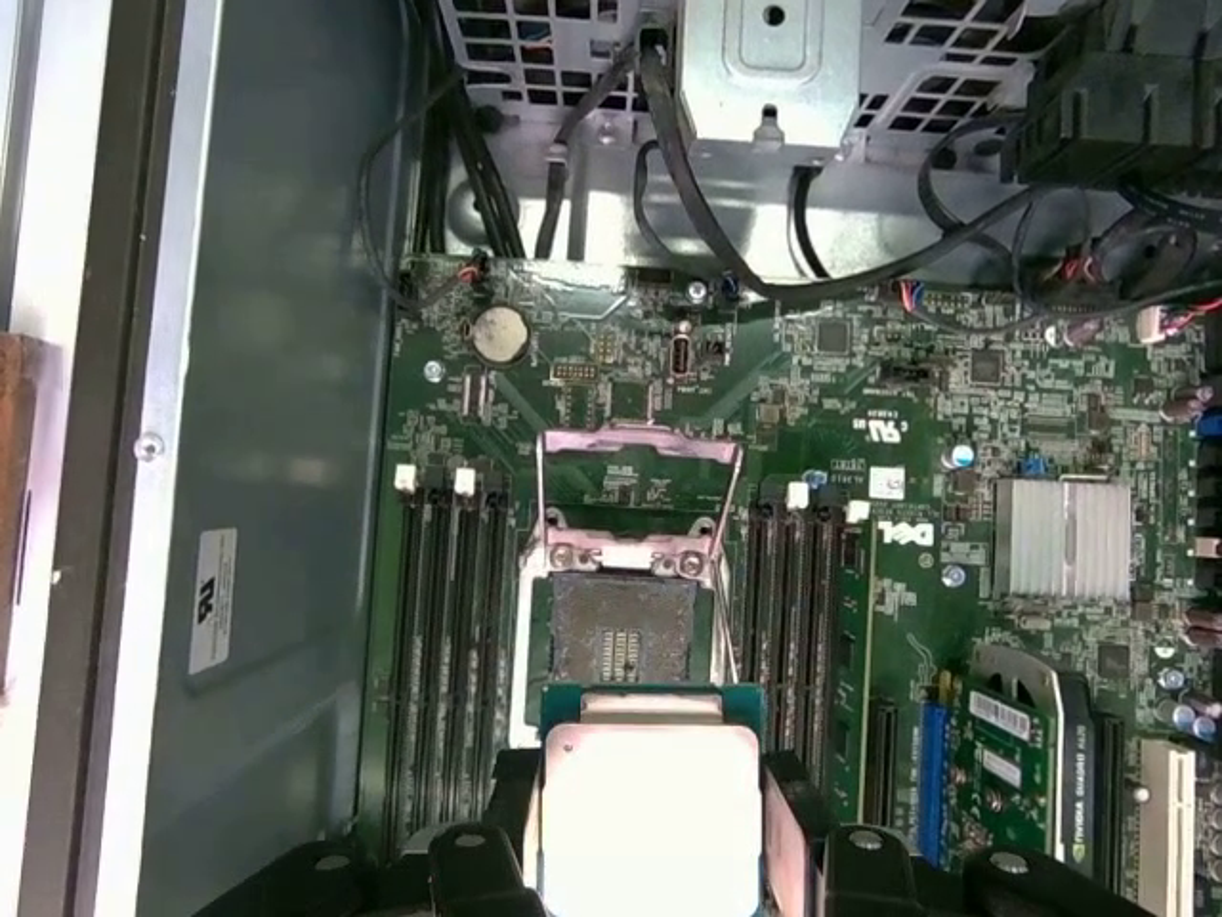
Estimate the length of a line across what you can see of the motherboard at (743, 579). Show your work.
Physical span ≈ 29.8 cm
Edges: (374, 553), (1184, 611)
Span in pixels = √((1184 − 374)² + (611 − 553)²) = 812 px
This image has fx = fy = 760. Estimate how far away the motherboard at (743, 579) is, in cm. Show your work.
Depth = focal length × physical span / span in pixels = 760 × 29.8 / 812 = 27.9 cm
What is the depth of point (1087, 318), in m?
0.277
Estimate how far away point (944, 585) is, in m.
0.276
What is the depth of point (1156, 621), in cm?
27.7
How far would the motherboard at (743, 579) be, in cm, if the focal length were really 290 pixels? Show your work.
Depth = focal length × physical span / span in pixels = 290 × 29.8 / 812 = 10.6 cm
